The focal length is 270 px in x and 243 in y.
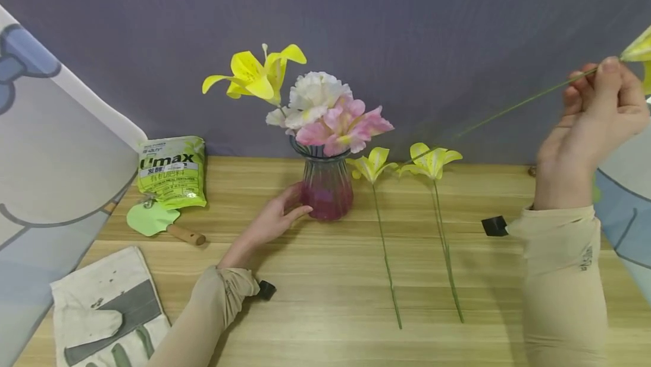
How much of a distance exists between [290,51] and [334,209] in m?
0.303

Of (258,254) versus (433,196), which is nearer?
(258,254)

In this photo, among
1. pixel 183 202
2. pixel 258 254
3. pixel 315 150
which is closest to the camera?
pixel 315 150

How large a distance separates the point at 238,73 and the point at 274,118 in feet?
0.261

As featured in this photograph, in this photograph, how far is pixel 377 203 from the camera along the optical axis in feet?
1.860

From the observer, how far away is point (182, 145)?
63.2 cm

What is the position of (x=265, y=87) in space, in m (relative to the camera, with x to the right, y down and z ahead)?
(-0.062, -0.111, 0.290)

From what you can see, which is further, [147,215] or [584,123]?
[147,215]

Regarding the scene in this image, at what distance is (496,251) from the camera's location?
1.591 ft

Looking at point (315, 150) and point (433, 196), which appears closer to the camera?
point (315, 150)

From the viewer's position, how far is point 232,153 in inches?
26.17

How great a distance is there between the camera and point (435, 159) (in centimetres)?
54.9

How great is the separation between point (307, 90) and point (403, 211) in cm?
33.3

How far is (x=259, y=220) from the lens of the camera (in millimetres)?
460

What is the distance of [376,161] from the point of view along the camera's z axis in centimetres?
54.8

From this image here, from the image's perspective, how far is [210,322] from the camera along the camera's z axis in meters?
0.381

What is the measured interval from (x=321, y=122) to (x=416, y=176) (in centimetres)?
34.4

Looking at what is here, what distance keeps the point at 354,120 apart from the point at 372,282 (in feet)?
1.001

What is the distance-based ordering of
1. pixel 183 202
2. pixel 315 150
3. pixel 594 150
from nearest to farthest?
pixel 594 150
pixel 315 150
pixel 183 202

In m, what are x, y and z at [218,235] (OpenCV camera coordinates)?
(-0.206, 0.112, 0.539)

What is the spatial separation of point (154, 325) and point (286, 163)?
16.00 inches

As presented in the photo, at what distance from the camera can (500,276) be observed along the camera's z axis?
45.5cm

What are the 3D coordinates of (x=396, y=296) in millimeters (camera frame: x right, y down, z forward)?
(123, 216, 451)
